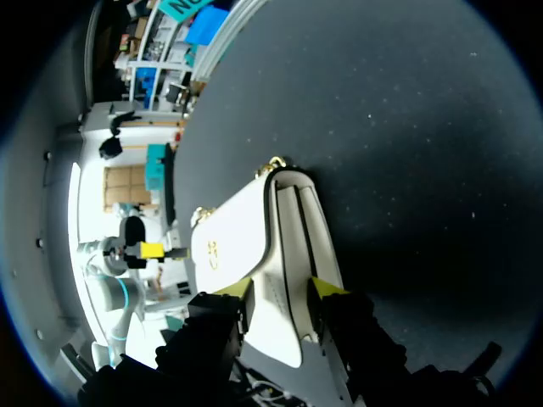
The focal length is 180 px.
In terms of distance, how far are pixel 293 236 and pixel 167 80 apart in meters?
3.285

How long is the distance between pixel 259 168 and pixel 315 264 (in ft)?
0.396

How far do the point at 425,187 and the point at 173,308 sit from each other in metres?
2.148

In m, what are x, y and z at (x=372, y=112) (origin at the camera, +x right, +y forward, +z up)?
(0.059, 0.093, 0.064)

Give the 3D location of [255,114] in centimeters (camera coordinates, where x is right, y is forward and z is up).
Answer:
(-3.0, 19.1, 11.5)

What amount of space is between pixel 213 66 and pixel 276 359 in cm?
99.5

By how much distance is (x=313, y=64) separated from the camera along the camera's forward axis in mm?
121

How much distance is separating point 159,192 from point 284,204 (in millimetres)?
1837

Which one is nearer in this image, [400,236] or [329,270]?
[400,236]

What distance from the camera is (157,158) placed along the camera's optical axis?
114.3cm

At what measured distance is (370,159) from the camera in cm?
10.0

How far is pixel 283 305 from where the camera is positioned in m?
0.093

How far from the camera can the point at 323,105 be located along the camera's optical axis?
0.395ft

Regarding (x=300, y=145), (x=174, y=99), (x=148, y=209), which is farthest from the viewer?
(x=148, y=209)

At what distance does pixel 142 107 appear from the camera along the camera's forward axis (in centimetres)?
218.4

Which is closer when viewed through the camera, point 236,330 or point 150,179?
point 236,330

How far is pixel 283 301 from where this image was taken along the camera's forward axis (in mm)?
94

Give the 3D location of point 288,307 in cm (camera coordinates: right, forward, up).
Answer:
(0.5, 9.2, -5.5)

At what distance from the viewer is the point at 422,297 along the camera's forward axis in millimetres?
73

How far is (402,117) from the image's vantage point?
0.257 ft

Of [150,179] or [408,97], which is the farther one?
[150,179]

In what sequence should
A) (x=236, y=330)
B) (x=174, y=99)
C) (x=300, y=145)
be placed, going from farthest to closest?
(x=174, y=99) > (x=300, y=145) > (x=236, y=330)

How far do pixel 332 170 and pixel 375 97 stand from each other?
0.063 metres
